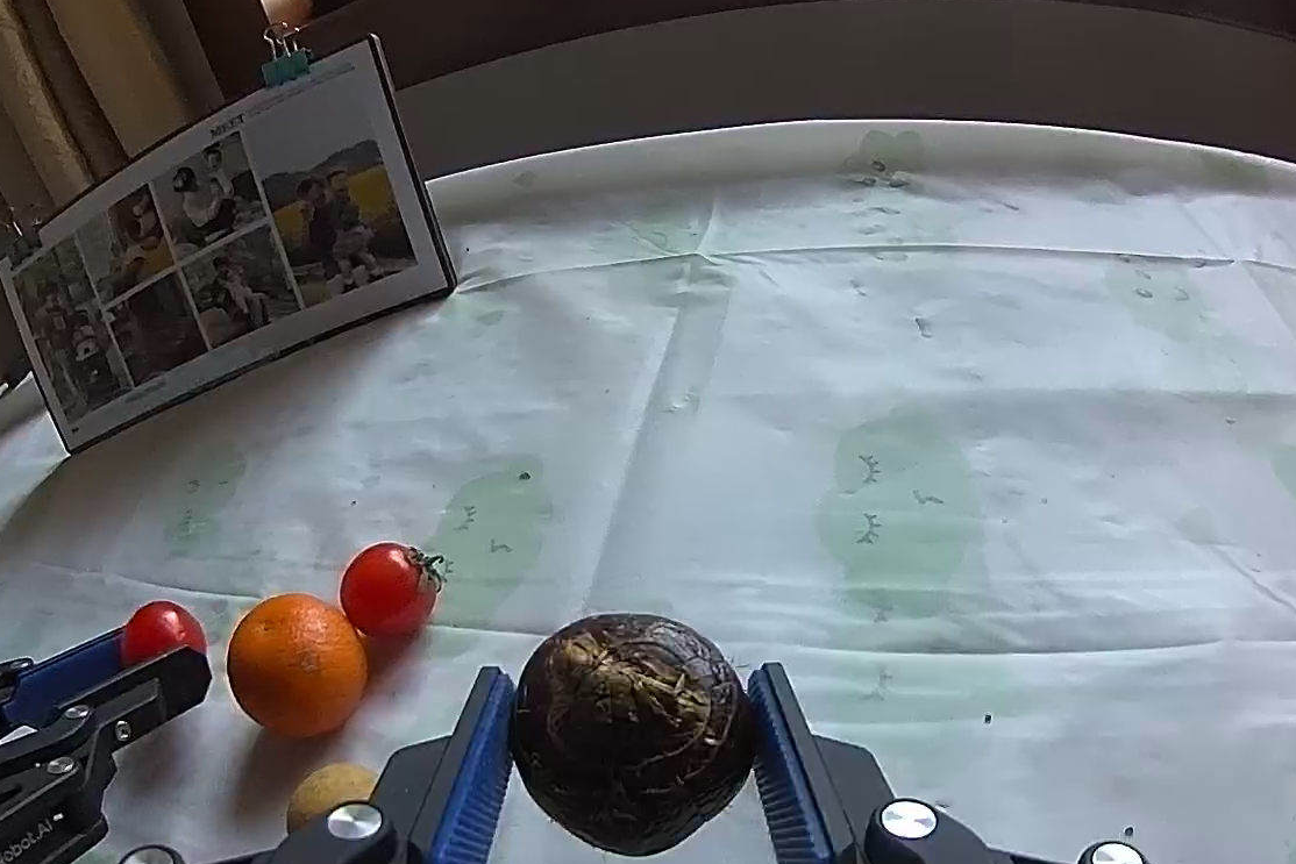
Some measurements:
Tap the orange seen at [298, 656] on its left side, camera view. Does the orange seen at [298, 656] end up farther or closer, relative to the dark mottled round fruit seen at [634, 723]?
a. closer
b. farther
a.
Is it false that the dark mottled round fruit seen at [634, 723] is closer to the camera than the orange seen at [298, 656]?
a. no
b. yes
a.
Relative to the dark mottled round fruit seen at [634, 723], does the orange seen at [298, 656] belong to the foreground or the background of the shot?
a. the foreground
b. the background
b.
